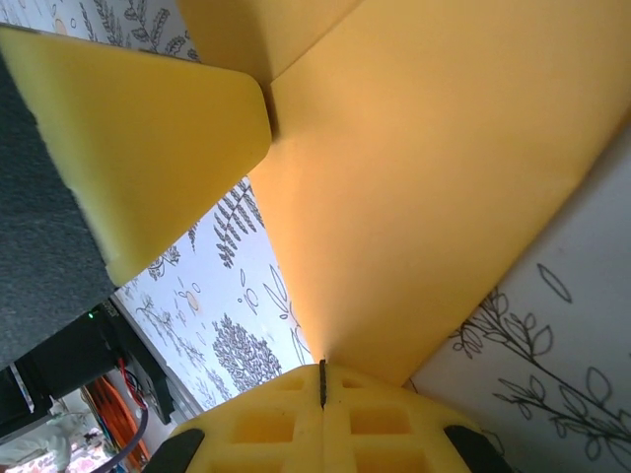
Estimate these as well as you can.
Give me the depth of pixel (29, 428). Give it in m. 0.291
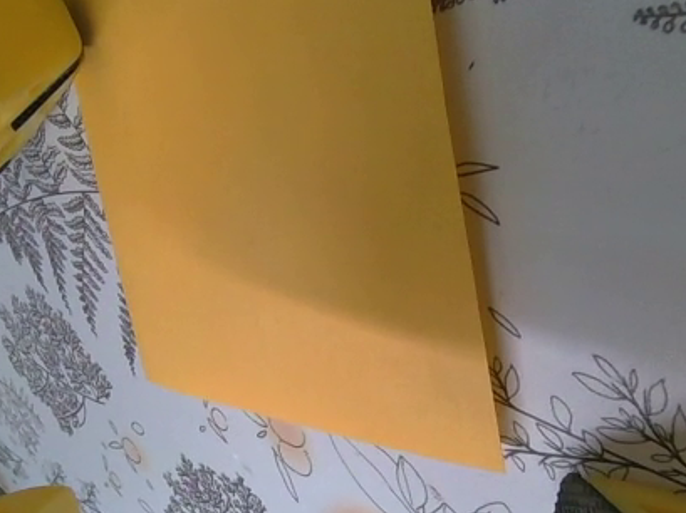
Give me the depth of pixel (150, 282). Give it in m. 0.147
